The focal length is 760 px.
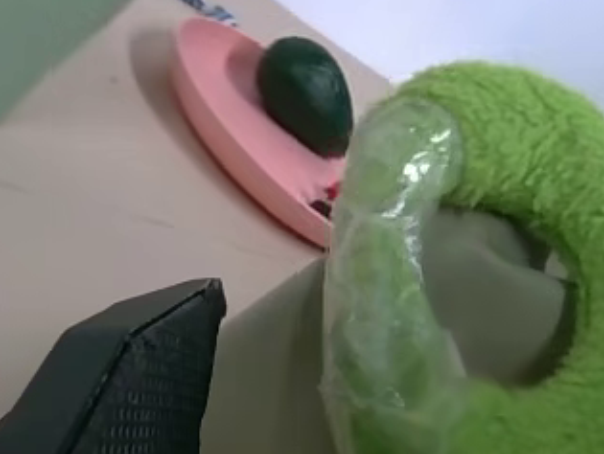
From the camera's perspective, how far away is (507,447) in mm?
95

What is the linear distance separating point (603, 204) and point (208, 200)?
29.6 centimetres

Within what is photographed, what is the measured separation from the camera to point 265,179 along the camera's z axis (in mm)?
399

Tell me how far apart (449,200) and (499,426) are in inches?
1.30

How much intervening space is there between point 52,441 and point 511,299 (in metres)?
0.064

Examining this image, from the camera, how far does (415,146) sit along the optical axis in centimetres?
10.5

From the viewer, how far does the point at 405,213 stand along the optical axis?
10.3 cm

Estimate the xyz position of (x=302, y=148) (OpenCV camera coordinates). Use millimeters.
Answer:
(2, -53, 517)

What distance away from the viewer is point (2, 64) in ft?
0.922

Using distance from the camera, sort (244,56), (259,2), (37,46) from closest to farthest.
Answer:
(37,46), (244,56), (259,2)

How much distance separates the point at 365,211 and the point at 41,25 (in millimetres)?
206

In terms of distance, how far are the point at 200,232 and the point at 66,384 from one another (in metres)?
0.289

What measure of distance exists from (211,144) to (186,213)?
0.056 m

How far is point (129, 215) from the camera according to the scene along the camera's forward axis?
33.0 centimetres

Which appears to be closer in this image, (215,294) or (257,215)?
(215,294)

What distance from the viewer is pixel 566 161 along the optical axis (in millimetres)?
107

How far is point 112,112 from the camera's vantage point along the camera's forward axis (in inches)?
14.93

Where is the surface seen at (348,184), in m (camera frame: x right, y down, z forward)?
(0.007, -0.006, 0.108)

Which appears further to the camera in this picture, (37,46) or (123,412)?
(37,46)

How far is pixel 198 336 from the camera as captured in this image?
9.8 cm

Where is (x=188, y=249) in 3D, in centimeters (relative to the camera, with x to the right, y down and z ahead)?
(-4.8, 1.0, 34.3)

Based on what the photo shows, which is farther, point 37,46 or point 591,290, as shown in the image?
point 37,46

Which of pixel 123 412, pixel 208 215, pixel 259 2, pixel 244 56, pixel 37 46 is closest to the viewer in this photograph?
pixel 123 412
